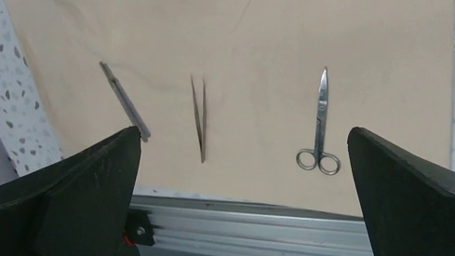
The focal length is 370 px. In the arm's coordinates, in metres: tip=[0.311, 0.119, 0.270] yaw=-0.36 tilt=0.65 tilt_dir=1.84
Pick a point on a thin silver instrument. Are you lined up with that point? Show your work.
Thin silver instrument: pixel (127, 104)
Where the gripper would land if lowered straight down: (350, 24)
Error right in the picture ≈ -0.310 m
Error up in the picture ≈ -0.144 m
Picture right, in the arm's axes = (cos(yaw), sin(yaw)) = (cos(-0.36), sin(-0.36)) = (0.936, -0.352)
Picture up, in the arm's axes = (-sin(yaw), cos(yaw)) = (0.352, 0.936)
Move = error right × picture right + error up × picture up = -0.310 × (0.936, -0.352) + (-0.144) × (0.352, 0.936) = (-0.341, -0.026) m
Goal = tip + move = (0.311, 0.119) + (-0.341, -0.026) = (-0.030, 0.093) m
Length of the move = √((-0.341)² + (-0.026)²) = 0.342 m
Lined up (within 0.02 m)? 0.342 ≥ 0.02, so no
